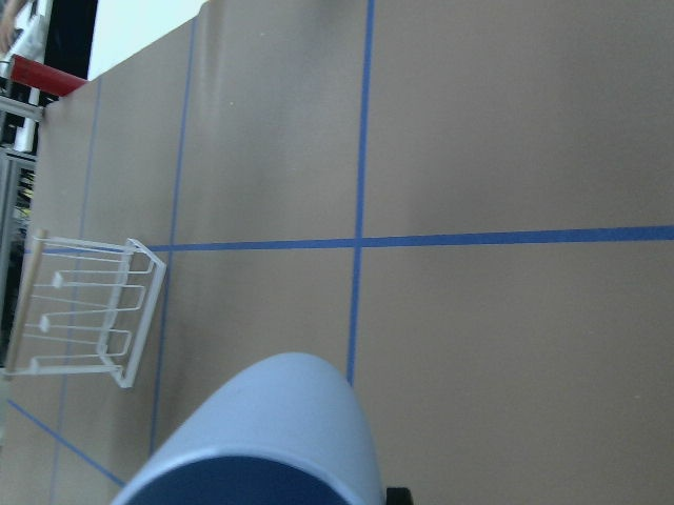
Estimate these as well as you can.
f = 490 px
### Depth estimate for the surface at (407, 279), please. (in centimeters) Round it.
Approximately 48 centimeters.

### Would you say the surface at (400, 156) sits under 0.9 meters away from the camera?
Yes.

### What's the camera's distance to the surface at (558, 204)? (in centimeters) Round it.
The depth is 39 centimeters.

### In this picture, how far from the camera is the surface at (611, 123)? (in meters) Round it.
Roughly 0.37 meters.

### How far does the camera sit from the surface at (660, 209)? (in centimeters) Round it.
Roughly 34 centimeters.

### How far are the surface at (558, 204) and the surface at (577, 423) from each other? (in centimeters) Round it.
That's roughly 17 centimeters.

